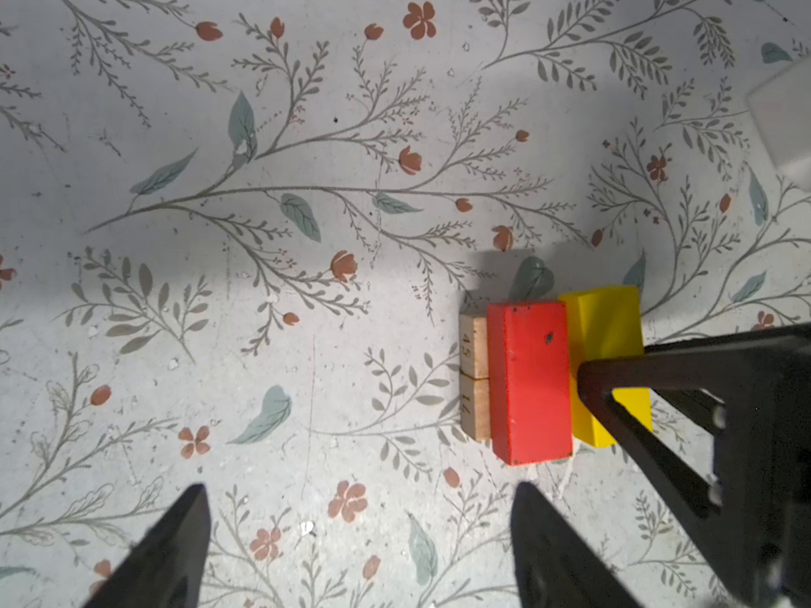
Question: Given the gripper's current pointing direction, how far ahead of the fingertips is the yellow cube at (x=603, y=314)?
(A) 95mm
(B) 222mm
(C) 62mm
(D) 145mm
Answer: (A) 95mm

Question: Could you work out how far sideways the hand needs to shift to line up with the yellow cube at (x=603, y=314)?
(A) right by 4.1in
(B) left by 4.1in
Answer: (A) right by 4.1in

